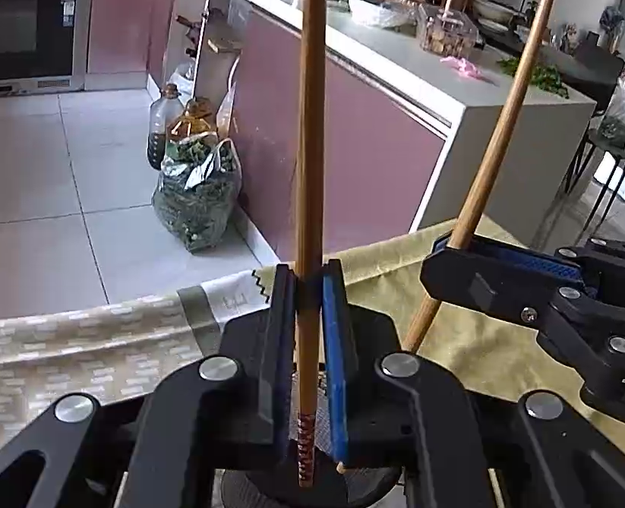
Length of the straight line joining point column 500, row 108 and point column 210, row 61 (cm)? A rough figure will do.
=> 123 centimeters
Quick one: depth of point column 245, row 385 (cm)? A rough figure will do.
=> 9 centimeters
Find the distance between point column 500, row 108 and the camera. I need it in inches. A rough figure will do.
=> 31 inches
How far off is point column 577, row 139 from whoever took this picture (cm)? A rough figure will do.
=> 107 centimeters
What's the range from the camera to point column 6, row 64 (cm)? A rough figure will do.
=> 180 centimeters
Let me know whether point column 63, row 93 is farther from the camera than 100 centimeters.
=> Yes
